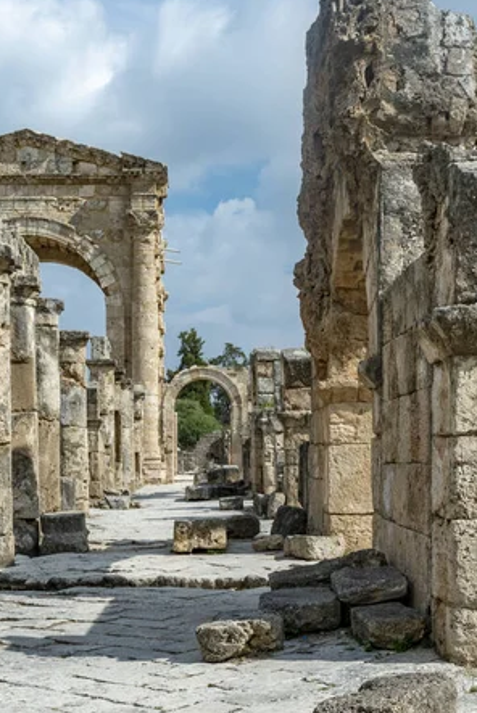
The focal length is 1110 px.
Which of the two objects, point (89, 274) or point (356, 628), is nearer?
point (356, 628)

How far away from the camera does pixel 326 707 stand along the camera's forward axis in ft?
15.5

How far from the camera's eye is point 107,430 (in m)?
24.8

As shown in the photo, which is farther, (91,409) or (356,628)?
(91,409)

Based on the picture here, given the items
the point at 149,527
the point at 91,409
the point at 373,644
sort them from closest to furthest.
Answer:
the point at 373,644 → the point at 149,527 → the point at 91,409

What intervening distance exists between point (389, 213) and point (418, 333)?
90.6 inches

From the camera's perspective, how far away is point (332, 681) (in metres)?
5.97

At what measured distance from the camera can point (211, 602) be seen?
9.28 meters

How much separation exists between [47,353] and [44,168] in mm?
19939

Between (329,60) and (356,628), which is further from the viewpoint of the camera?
(329,60)

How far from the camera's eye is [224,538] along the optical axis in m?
13.6

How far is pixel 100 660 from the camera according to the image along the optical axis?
7.00m

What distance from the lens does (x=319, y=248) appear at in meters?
12.8

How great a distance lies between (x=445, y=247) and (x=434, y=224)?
45 cm

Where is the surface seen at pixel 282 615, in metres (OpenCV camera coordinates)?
(0.29, 1.72, 7.34)

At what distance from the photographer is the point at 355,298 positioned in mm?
12480

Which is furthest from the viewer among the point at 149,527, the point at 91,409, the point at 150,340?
the point at 150,340

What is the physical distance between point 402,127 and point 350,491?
431 cm

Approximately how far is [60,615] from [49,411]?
705cm

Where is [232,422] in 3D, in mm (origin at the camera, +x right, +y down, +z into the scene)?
(-232, 2716, 45704)

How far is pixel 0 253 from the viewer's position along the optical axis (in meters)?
11.7

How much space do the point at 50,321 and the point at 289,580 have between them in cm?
853

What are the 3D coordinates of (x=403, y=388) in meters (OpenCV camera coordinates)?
(1.15, 0.23, 7.79)
